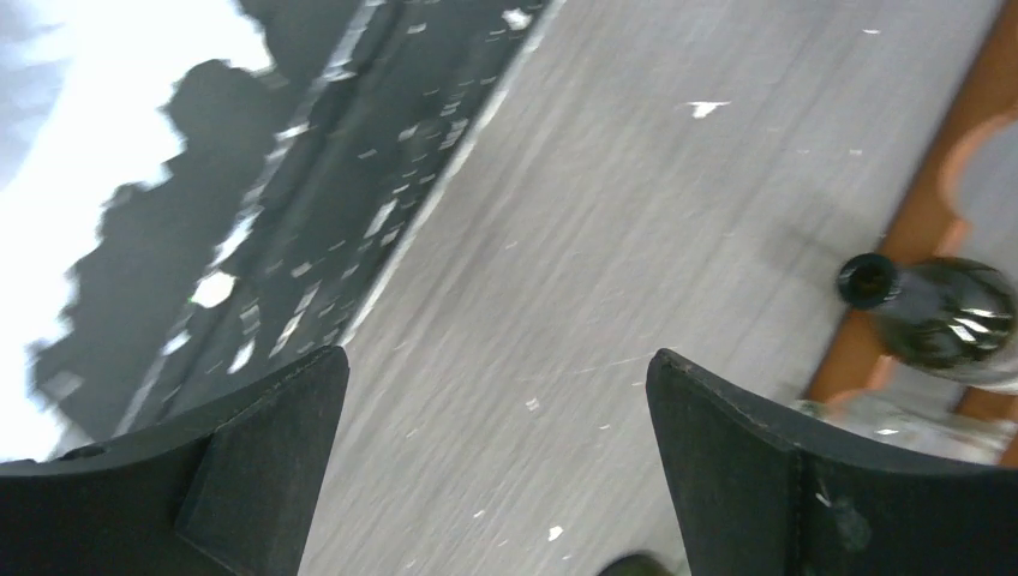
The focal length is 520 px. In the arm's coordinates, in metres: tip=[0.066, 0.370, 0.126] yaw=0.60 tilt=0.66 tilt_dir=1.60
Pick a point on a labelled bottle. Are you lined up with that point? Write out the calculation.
Labelled bottle: pixel (934, 303)
Where the gripper would land if lowered straight down: (403, 260)
Gap right in the picture ≈ 0.269 m
Gap up in the picture ≈ -0.030 m
Picture right, in the arm's axes = (cos(yaw), sin(yaw)) = (cos(0.60), sin(0.60)) = (0.825, 0.565)
Picture up, in the arm's axes = (-sin(yaw), cos(yaw)) = (-0.565, 0.825)
Move = gap right * picture right + gap up * picture up = 0.269 * (0.825, 0.565) + (-0.030) * (-0.565, 0.825) = (0.239, 0.127) m
New position = tip + move = (0.066, 0.370) + (0.239, 0.127) = (0.305, 0.497) m
Length of the move = sqrt(0.239^2 + 0.127^2) = 0.271 m
Lined up (within 0.02 m)? 0.271 >= 0.02, so no
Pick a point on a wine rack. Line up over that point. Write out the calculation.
Wine rack: pixel (927, 228)
Where the gripper would land if lowered straight down: (403, 260)
Gap right in the picture ≈ 0.339 m
Gap up in the picture ≈ -0.004 m
Picture right, in the arm's axes = (cos(yaw), sin(yaw)) = (cos(0.60), sin(0.60)) = (0.825, 0.565)
Picture up, in the arm's axes = (-sin(yaw), cos(yaw)) = (-0.565, 0.825)
Move = gap right * picture right + gap up * picture up = 0.339 * (0.825, 0.565) + (-0.004) * (-0.565, 0.825) = (0.282, 0.188) m
New position = tip + move = (0.066, 0.370) + (0.282, 0.188) = (0.348, 0.558) m
Length of the move = sqrt(0.282^2 + 0.188^2) = 0.339 m
Lined up to begin with (within 0.02 m)? 0.339 >= 0.02, so no
